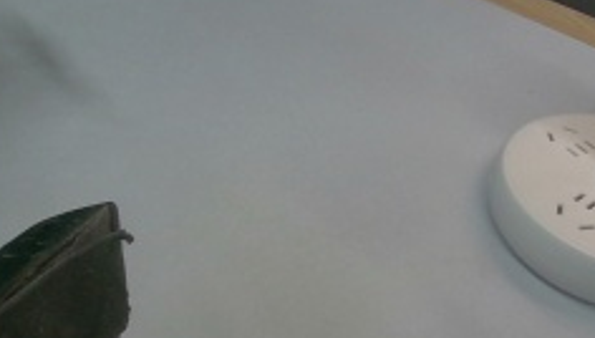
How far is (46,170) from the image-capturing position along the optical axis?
297 millimetres

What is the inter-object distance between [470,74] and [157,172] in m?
0.223

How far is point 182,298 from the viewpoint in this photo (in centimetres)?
23.3

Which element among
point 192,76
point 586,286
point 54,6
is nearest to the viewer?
point 586,286

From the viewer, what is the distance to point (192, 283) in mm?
240

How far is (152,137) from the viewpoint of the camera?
32.0cm

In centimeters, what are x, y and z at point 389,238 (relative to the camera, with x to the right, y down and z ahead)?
(4.4, 3.3, 25.9)

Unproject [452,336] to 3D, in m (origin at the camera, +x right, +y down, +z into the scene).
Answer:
(0.063, 0.068, 0.217)

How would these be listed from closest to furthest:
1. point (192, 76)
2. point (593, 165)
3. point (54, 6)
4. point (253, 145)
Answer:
1. point (593, 165)
2. point (253, 145)
3. point (192, 76)
4. point (54, 6)

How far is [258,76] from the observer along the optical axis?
372mm

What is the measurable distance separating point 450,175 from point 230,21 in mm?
227

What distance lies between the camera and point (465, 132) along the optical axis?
0.325 meters

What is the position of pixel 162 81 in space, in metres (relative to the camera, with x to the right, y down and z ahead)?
(-0.087, -0.056, 0.367)

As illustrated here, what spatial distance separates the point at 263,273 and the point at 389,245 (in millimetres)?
60

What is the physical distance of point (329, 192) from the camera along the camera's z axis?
28.4 centimetres

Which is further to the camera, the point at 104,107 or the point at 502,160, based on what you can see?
the point at 104,107

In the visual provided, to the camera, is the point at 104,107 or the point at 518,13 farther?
the point at 518,13

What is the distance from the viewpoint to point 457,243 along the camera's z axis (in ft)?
0.843

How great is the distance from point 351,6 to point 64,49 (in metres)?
0.224

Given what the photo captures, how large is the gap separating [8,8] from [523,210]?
413 millimetres

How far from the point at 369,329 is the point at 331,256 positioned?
0.042 metres

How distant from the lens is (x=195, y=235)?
261 mm

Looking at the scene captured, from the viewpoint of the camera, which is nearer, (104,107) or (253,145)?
(253,145)
